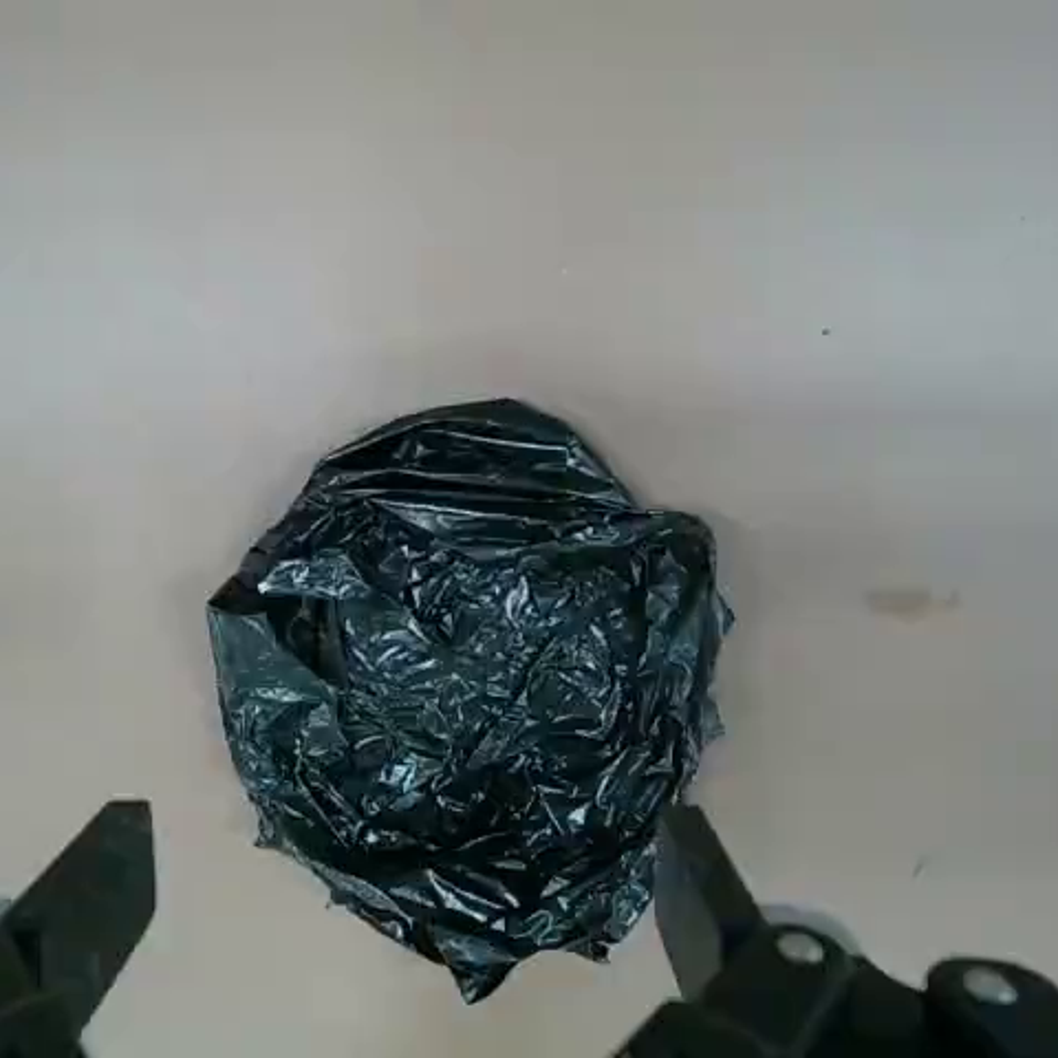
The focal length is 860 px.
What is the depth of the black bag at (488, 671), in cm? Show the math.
Physical span ≈ 32.9 cm
Opposite edges: (329, 888), (623, 489)
Apparent span = sqrt((623 - 329)^2 + (888 - 489)^2) = 496 px
Distance from the camera = focal length * physical span / apparent span = 860 * 32.9 / 496 = 57.0 cm
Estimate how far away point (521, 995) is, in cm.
64.9
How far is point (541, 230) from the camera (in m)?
0.54
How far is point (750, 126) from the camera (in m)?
0.52
